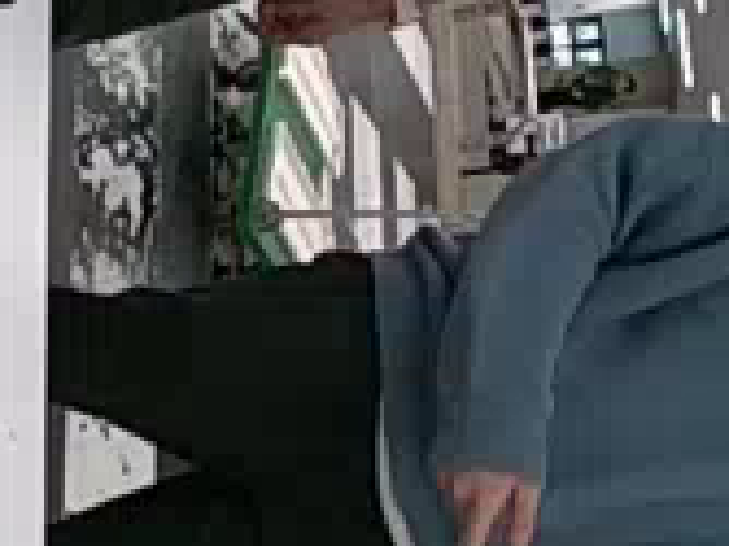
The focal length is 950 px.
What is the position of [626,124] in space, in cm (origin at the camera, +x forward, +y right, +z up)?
(91.1, 25.1, 14.3)

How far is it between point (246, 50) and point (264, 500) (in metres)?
2.552

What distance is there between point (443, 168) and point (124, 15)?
578.5cm

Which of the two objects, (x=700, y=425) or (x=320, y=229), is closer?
(x=700, y=425)

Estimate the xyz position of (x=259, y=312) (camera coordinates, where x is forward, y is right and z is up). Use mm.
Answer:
(960, -106, -40)

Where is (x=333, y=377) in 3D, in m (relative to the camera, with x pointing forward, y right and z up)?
(0.924, -0.030, -0.102)

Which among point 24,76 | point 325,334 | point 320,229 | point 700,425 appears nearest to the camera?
point 24,76

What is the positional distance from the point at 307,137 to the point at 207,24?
0.483m

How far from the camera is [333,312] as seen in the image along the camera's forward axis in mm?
947

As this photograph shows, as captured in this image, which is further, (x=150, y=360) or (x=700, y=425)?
(x=150, y=360)

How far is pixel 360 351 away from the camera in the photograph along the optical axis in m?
0.928

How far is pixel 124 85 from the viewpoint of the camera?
2.352 meters

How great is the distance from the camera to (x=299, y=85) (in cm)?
308.9

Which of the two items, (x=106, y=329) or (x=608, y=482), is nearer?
(x=608, y=482)

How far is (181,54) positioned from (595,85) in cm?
609.2

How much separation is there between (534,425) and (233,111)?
2.465 meters

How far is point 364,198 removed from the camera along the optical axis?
4.680 meters

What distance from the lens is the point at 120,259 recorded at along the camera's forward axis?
2252 millimetres

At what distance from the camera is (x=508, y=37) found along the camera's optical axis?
349.92 inches

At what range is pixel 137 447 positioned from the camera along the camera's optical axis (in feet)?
7.315

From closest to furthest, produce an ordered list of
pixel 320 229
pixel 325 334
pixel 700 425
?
pixel 700 425 → pixel 325 334 → pixel 320 229

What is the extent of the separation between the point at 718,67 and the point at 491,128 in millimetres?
1945

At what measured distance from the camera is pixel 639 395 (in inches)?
34.19
